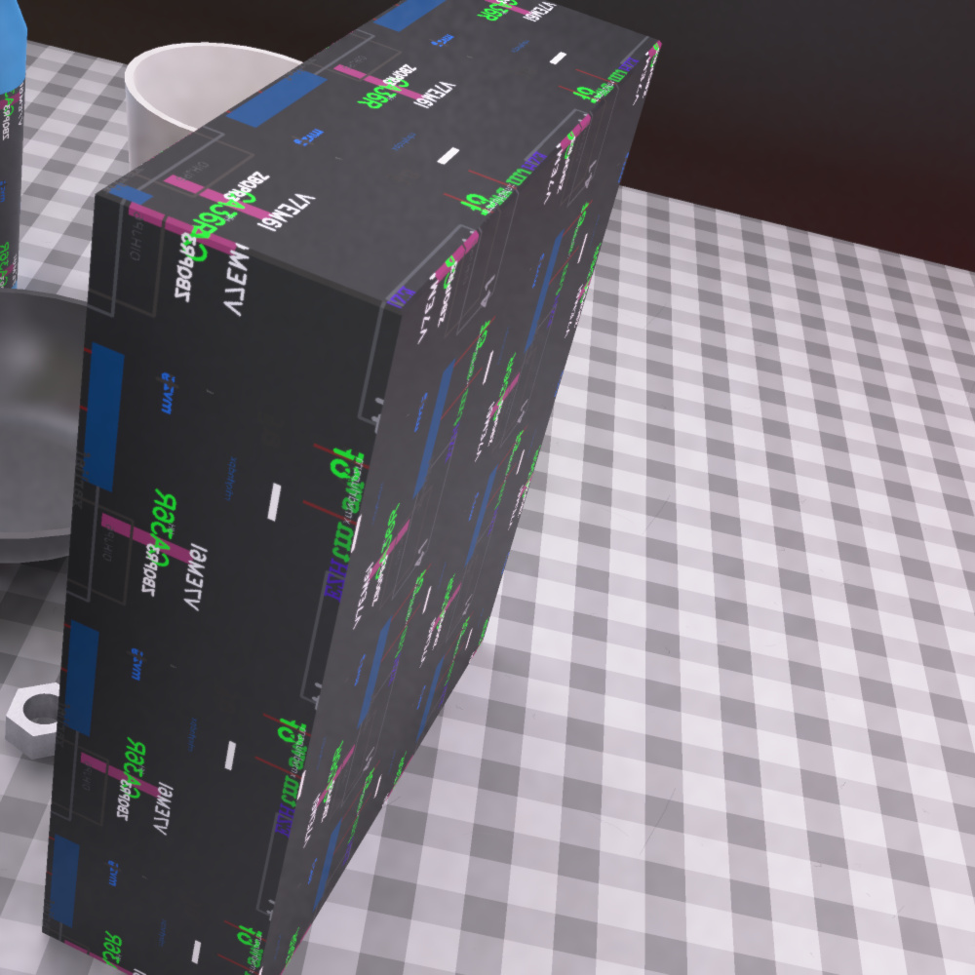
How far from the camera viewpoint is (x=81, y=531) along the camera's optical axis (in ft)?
1.030

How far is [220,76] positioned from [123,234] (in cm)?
35.7

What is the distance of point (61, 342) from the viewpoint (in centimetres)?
56.5

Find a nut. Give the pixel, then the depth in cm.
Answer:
(28,710), 44.8 cm

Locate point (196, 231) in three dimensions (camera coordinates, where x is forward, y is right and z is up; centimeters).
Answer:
(26.5, -5.1, 4.5)

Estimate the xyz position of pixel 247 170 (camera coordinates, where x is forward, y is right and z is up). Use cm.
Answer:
(28.7, -4.5, 6.0)

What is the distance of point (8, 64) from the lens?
540mm

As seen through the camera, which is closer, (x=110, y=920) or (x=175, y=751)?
(x=175, y=751)

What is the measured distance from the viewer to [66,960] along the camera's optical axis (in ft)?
1.286

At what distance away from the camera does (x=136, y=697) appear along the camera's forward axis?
1.098ft

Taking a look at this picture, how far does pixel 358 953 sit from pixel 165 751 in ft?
0.347

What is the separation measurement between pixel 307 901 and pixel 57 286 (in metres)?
0.338

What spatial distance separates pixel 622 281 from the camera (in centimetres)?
75.3

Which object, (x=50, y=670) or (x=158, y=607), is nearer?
(x=158, y=607)

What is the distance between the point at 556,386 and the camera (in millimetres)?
454

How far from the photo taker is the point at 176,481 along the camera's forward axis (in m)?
0.297

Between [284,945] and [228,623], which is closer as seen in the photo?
[228,623]

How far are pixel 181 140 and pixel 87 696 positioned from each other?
12.8 centimetres
